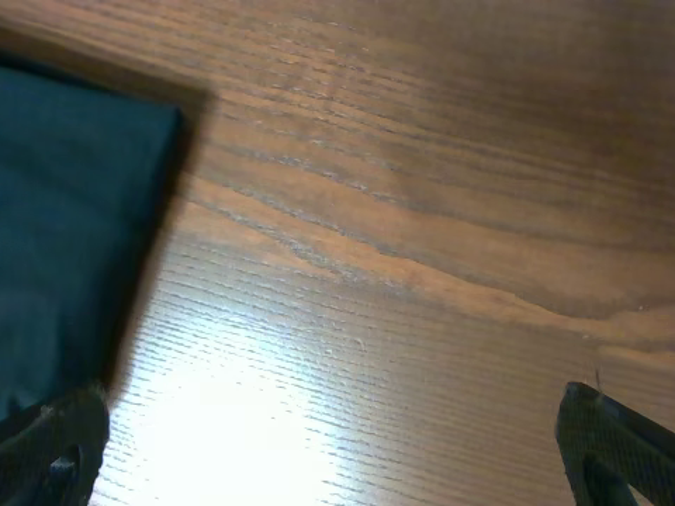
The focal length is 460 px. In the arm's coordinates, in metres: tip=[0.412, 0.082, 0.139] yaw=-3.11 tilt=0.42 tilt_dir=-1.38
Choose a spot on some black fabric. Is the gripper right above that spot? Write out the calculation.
Black fabric: pixel (27, 153)
Going straight down, the gripper lands at: (351, 314)
Error right in the image ≈ -0.171 m
Error up in the image ≈ 0.083 m
Image right, in the arm's axes = (cos(yaw), sin(yaw)) = (cos(-3.11), sin(-3.11)) = (-1.000, -0.032)
Image up, in the arm's axes = (-sin(yaw), cos(yaw)) = (0.032, -1.000)
Move = error right × image right + error up × image up = -0.171 × (-1.000, -0.032) + 0.083 × (0.032, -1.000) = (0.174, -0.078) m
Goal = tip + move = (0.412, 0.082) + (0.174, -0.078) = (0.586, 0.004) m
Distance to move = √(0.174² + (-0.078)²) = 0.191 m
Lined up (within 0.02 m)? 0.191 ≥ 0.02, so no
